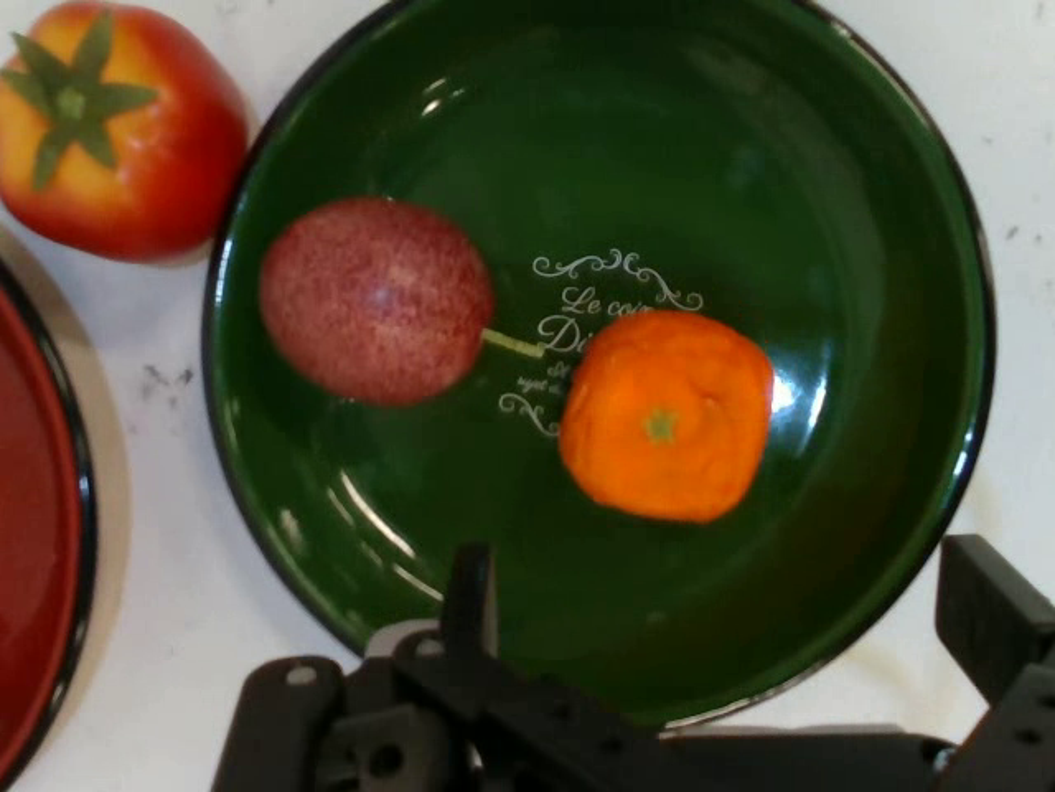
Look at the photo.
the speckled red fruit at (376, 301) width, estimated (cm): 6.4
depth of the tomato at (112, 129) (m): 0.274
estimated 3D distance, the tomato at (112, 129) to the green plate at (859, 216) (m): 0.215
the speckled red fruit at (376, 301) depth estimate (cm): 26.7
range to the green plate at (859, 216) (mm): 301
